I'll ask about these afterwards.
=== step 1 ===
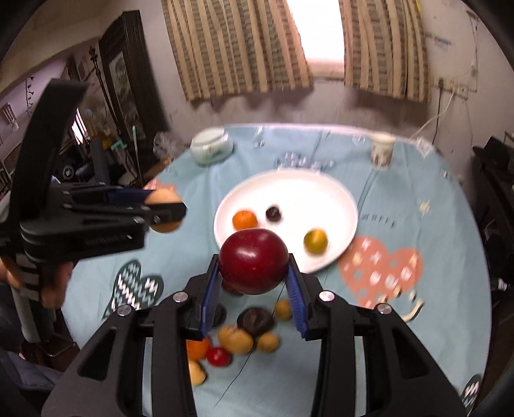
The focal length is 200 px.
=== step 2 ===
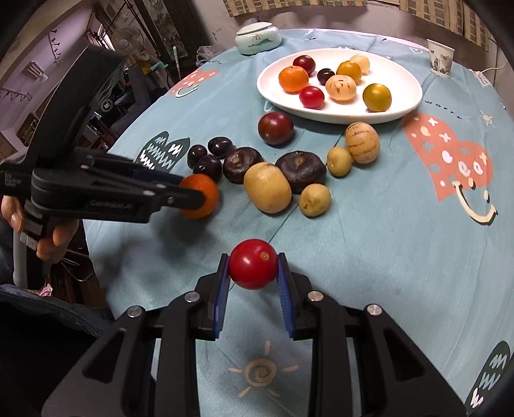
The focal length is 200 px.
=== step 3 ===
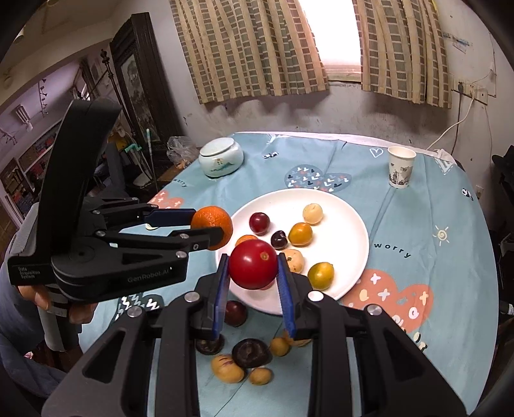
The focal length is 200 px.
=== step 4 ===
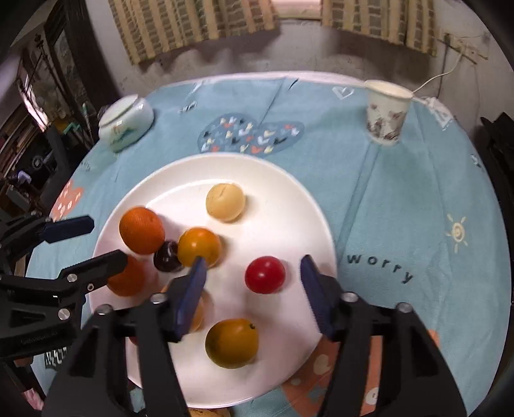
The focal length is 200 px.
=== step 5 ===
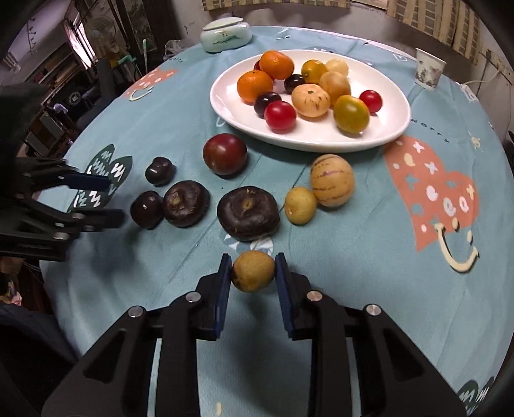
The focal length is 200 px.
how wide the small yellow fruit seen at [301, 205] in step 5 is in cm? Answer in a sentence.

I'd say 2.5cm.

